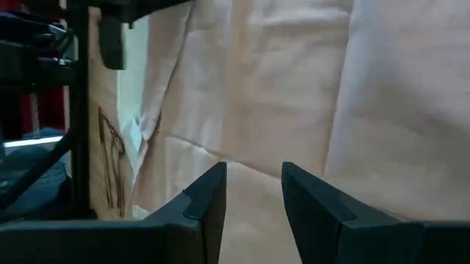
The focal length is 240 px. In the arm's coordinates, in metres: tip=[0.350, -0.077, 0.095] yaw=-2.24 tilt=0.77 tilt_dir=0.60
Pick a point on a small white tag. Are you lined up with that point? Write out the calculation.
Small white tag: at (136, 136)
Spot straight below the gripper: (339, 143)
Error right in the picture ≈ -0.333 m
Error up in the picture ≈ -0.031 m, ignoring height (the point only appears above the landing spot because of the viewpoint)
Picture right, in the arm's axes = (cos(yaw), sin(yaw)) = (cos(-2.24), sin(-2.24)) = (-0.620, -0.784)
Picture up, in the arm's axes = (-sin(yaw), cos(yaw)) = (0.784, -0.620)
Move = error right × picture right + error up × picture up = -0.333 × (-0.620, -0.784) + (-0.031) × (0.784, -0.620) = (0.182, 0.280) m
Target = tip + move = (0.350, -0.077) + (0.182, 0.280) = (0.532, 0.203) m
Distance to move = √(0.182² + 0.280²) = 0.334 m
Lined up (within 0.02 m)? 0.334 ≥ 0.02, so no
